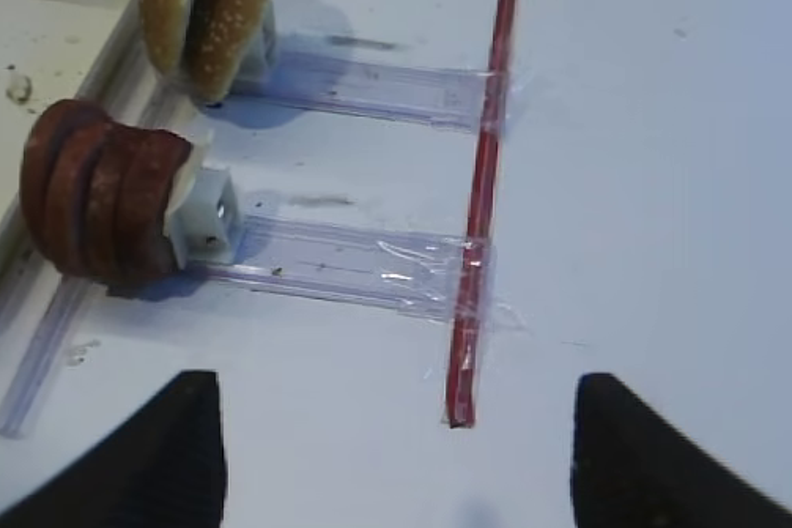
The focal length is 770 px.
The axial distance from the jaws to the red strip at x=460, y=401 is 0.16m.
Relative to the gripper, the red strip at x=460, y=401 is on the right.
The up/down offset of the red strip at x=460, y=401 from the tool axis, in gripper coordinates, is 0.10m down.
